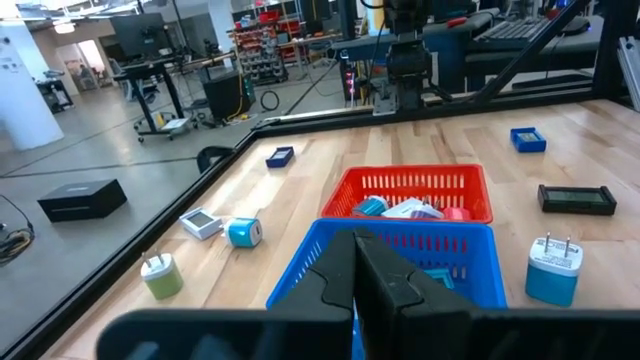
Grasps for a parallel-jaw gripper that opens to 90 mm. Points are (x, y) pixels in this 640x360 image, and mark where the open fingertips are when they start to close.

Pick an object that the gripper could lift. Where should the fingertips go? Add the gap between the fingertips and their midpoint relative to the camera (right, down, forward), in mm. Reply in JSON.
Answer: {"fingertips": [[512, 266], [594, 290]], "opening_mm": 54, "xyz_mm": [182, 76, 255]}

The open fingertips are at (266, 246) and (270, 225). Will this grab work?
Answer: No

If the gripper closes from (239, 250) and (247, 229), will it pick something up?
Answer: Yes

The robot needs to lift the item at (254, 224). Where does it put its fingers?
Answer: [[220, 241], [269, 237]]

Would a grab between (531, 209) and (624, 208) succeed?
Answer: Yes

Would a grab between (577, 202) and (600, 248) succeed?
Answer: No

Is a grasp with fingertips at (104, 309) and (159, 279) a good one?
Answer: No

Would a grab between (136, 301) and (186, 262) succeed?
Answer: Yes

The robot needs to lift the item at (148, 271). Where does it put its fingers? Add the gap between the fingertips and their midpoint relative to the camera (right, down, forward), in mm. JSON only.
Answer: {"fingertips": [[138, 295], [190, 267]], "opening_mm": 55, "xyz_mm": [-167, 104, 342]}

